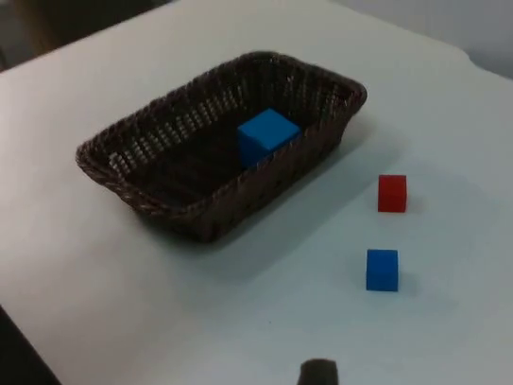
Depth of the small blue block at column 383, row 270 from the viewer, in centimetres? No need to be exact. 51 centimetres.
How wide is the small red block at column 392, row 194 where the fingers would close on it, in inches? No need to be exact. 1 inch.
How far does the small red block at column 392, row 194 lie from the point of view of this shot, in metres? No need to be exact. 0.59 metres.
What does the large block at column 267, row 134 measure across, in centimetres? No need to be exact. 6 centimetres.
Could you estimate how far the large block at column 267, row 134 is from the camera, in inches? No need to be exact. 24 inches.
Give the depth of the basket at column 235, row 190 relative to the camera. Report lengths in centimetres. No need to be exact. 54 centimetres.
